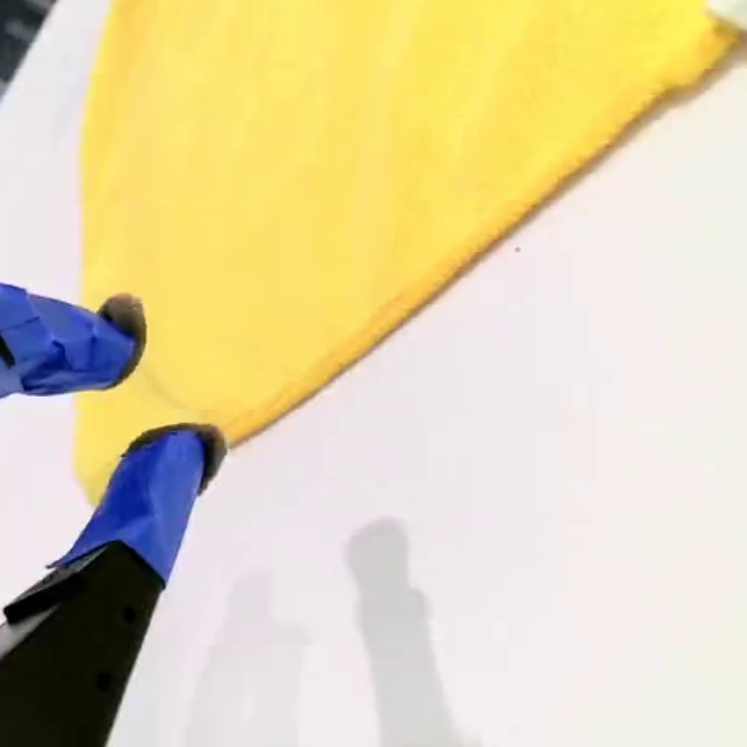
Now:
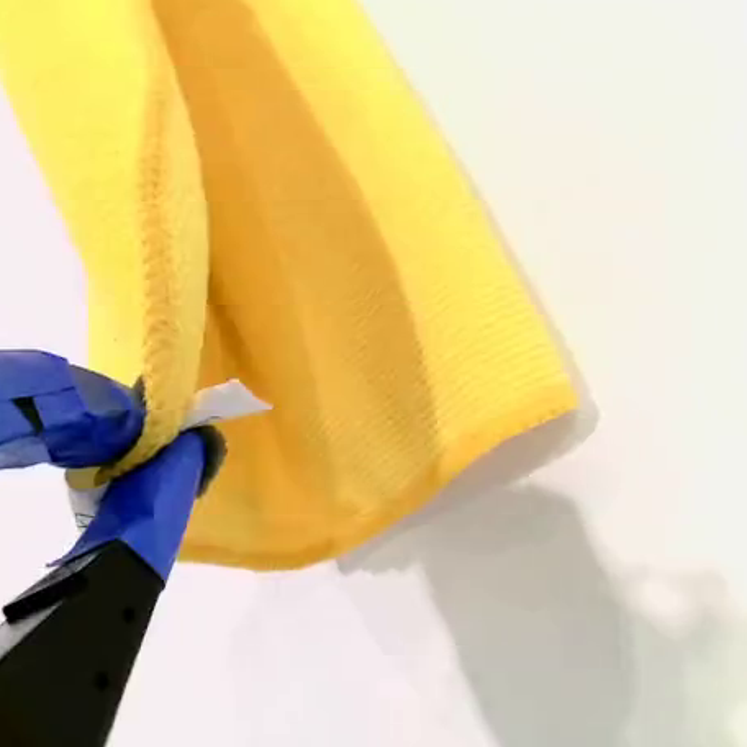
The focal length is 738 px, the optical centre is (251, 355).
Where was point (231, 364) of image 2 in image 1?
out of view
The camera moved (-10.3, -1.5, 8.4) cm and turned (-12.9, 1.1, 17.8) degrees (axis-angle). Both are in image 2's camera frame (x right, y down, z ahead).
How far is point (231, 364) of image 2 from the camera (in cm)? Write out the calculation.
Match in image 1: out of view, so can't triangulate
Depth ≈ 19.9 cm
